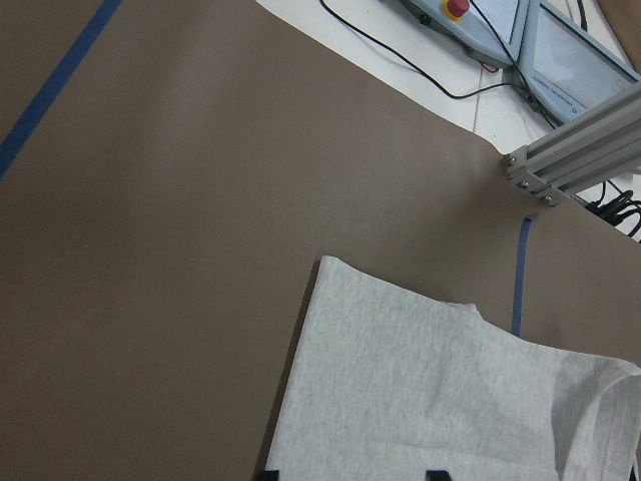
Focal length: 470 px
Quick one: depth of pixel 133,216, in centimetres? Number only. 29.2
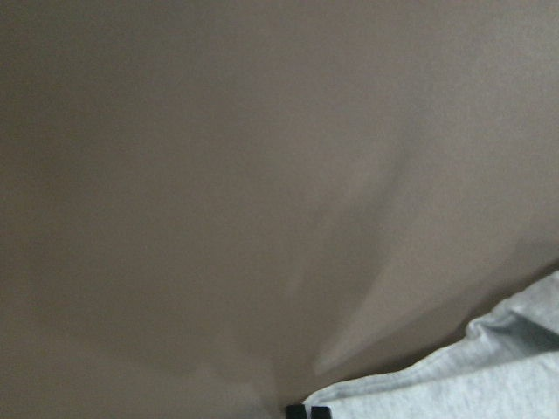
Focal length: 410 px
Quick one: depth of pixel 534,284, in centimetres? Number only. 18.7
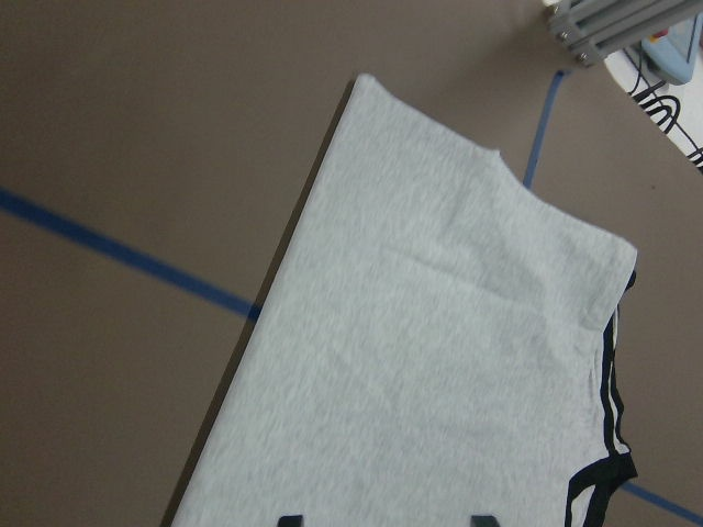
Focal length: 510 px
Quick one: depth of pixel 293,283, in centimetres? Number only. 32.7
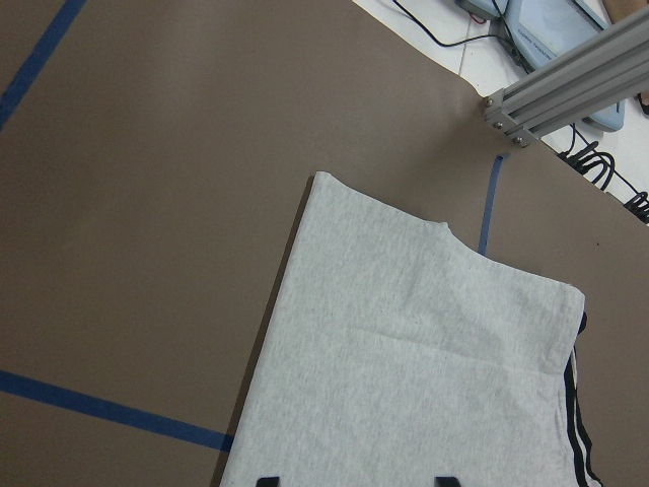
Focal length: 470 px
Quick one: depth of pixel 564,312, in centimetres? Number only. 51.3
